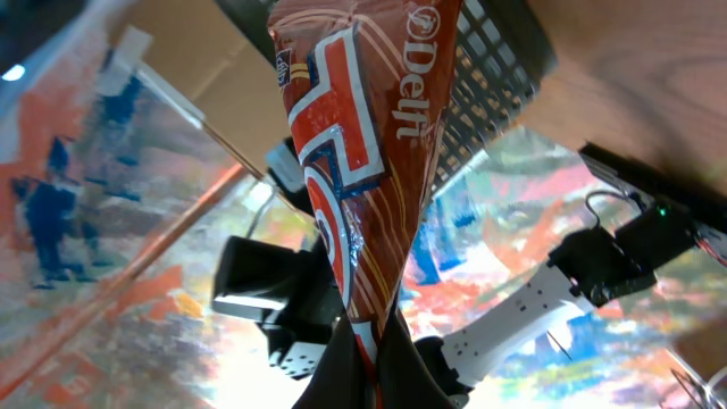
Query: Calculate the distance from the point at (643, 106) to the point at (212, 268).
A: 353.8 cm
B: 108.7 cm
C: 60.3 cm
D: 196.1 cm
Result: B
Query: How distant is the point at (210, 277) from the point at (540, 316)?
A: 62.8 cm
B: 96.1 cm
Result: B
Query: From the camera's viewpoint, is the point at (456, 350) closer in than the point at (212, 268)?
A: Yes
B: No
Result: A
Query: How far is the point at (643, 106) from me, looking through this camera?
A: 87.4 cm
B: 38.4 cm
C: 131.8 cm
D: 58.0 cm
Result: B
